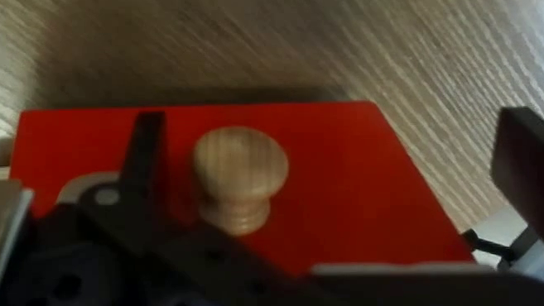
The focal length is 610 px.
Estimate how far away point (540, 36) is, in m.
0.217
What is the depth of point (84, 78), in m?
0.197
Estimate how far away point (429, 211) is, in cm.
16.4
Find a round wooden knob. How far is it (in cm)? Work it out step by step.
Position in the image: (242, 164)
Opposite edges: (192, 156), (273, 196)
Size in the image = √((273 − 192)² + (196 − 156)²) = 90 px
Physical size ≈ 2.4 cm
Distance from the camera = focal length × physical size / size in the image = 610 × 2.4 / 90 = 16.3 cm
